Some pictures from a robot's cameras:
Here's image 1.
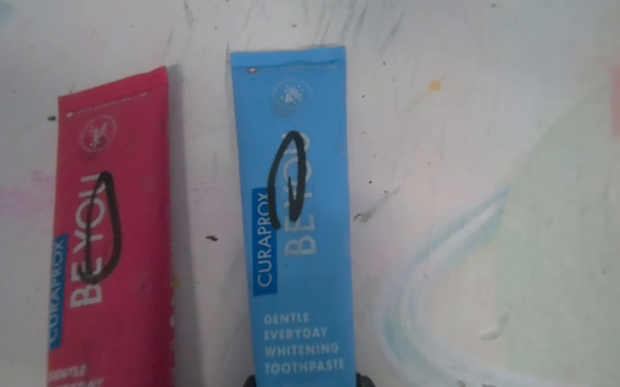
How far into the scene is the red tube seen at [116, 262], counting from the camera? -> 3.7 inches
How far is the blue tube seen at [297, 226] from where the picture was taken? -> 3.2 inches
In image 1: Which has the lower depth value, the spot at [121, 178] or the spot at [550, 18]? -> the spot at [121, 178]
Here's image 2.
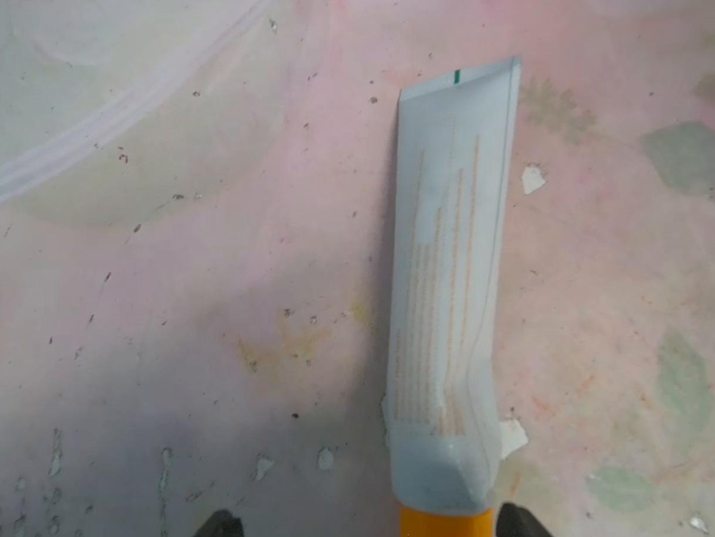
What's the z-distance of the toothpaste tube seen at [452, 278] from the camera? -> 4.9 inches
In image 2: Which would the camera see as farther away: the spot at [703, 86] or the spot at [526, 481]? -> the spot at [703, 86]
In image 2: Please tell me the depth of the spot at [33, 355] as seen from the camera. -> 6.2 inches
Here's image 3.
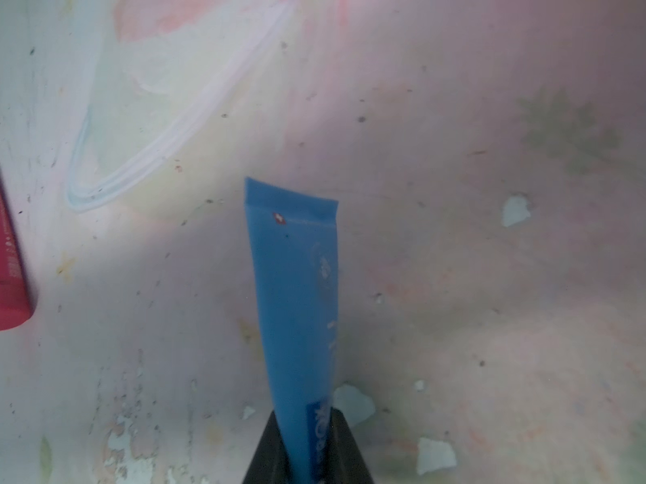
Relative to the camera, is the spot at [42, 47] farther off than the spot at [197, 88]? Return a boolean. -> true
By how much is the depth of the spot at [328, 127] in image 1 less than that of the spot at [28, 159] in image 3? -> 5.4 inches
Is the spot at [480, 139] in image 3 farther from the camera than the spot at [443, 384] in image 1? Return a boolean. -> true
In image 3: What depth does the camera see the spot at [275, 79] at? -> 5.9 inches
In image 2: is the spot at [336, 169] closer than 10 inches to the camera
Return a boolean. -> true
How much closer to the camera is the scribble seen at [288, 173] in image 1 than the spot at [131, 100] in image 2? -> 3.8 inches
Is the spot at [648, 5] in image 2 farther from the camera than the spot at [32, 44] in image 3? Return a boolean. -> false
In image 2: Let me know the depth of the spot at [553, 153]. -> 6.1 inches
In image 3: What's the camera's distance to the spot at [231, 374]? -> 5.4 inches
